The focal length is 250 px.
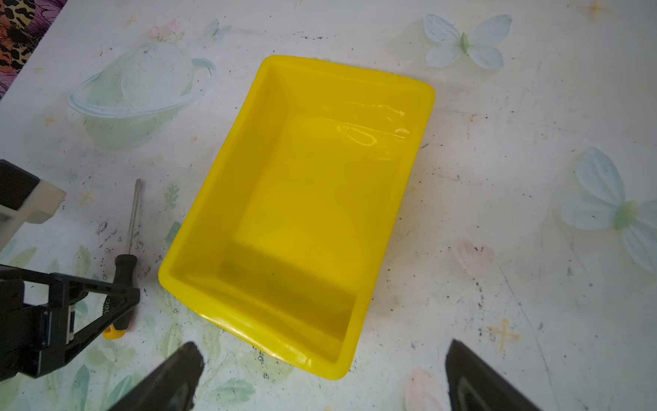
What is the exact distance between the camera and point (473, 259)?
0.245 m

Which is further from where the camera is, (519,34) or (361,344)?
(519,34)

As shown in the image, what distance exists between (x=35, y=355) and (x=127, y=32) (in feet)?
1.645

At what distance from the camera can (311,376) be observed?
0.784 ft

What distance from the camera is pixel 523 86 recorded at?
0.953 ft

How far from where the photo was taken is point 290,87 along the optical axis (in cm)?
28.9

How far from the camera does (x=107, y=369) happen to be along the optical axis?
27.5 centimetres

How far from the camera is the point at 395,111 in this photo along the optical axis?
0.257 metres

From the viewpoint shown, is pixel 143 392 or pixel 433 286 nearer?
pixel 143 392

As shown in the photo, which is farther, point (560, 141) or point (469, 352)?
point (560, 141)

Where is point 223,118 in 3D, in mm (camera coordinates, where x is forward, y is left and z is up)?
(351, 149, 114)

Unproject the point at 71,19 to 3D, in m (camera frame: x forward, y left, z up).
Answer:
(0.493, 0.513, 0.348)

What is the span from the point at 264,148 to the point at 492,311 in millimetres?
284

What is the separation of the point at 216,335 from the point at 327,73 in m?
0.284

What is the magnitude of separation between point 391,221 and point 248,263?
0.172 metres

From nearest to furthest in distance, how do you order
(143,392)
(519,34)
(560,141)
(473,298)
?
(143,392) < (473,298) < (560,141) < (519,34)

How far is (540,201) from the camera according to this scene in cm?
25.1

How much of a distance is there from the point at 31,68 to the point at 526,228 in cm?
84.1

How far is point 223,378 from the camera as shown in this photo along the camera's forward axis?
0.827 ft

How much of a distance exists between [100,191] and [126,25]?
0.310m

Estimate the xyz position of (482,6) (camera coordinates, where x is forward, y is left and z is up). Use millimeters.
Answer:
(333, -199, 241)

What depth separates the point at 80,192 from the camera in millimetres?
359

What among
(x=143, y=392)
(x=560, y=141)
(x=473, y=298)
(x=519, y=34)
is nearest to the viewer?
(x=143, y=392)
